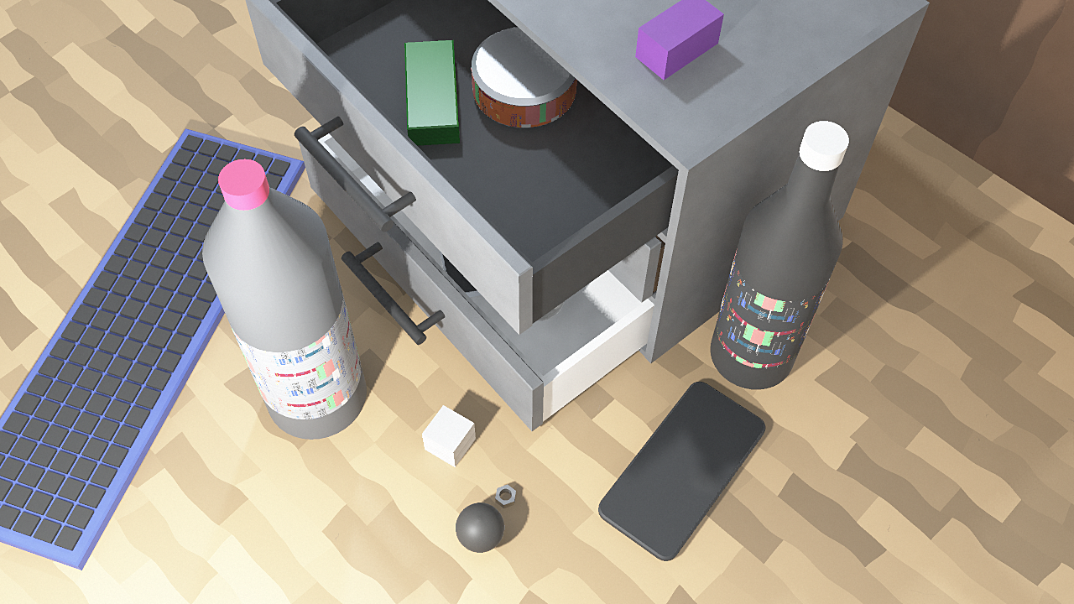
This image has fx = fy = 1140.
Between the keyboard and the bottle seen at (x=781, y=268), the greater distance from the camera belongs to the keyboard.
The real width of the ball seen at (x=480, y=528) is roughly 38 mm.
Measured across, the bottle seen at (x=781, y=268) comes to 73 mm.
